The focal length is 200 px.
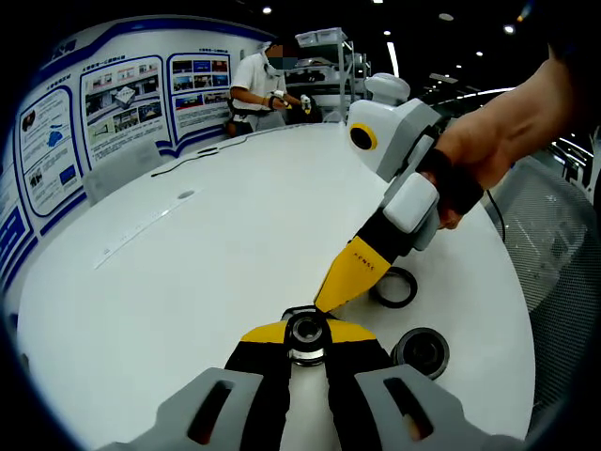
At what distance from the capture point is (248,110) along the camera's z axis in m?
1.262

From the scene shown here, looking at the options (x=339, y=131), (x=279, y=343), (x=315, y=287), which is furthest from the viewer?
(x=339, y=131)

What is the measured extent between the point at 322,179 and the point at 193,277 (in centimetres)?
29.4

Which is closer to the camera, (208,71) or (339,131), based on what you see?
(339,131)

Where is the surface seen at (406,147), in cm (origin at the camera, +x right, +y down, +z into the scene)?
(7.5, -6.2, 12.4)

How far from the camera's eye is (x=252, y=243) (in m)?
0.228

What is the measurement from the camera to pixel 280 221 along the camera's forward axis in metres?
0.265

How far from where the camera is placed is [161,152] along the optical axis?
5.278 ft

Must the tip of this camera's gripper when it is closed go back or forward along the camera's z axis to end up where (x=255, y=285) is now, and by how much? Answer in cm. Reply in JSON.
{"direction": "forward", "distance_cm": 6.1}

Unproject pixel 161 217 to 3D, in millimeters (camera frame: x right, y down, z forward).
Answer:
(-267, -25, 301)

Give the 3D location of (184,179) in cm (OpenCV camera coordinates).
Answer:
(-34.0, -14.4, 47.6)

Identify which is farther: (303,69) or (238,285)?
(303,69)

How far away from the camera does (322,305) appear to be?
0.360ft

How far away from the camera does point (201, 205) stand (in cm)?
32.5

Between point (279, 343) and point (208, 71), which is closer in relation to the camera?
point (279, 343)

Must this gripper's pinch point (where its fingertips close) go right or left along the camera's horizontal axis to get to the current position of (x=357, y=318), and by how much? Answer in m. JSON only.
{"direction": "right", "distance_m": 0.038}

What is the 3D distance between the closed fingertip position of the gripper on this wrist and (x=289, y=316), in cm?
2.1

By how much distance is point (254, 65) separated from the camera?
1059 mm

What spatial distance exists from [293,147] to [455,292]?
65.8cm

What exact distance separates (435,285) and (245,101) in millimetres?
1519

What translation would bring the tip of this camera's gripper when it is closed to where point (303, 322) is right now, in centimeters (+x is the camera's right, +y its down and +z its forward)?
(-0.4, 0.3, 0.8)

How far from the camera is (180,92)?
4.847ft

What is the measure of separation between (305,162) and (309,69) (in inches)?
92.96

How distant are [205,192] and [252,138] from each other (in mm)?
754

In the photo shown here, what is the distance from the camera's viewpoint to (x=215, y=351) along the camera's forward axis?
12.0 cm

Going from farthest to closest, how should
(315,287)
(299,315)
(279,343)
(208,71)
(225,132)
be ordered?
1. (225,132)
2. (208,71)
3. (315,287)
4. (299,315)
5. (279,343)

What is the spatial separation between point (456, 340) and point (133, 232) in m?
0.472
